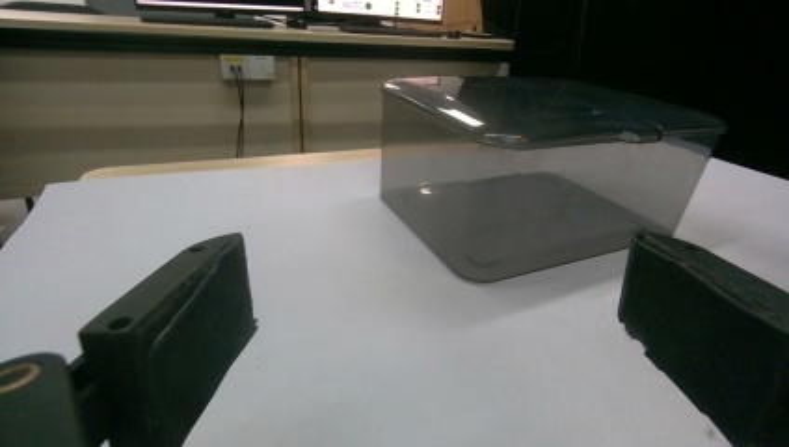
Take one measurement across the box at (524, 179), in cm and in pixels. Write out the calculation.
Physical size: about 25.6 cm
Opposite edges: (380, 179), (698, 179)
Size in the image = 698 - 380 = 318 px
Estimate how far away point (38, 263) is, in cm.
26.0
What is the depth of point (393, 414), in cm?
18.0
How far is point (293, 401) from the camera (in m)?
0.18
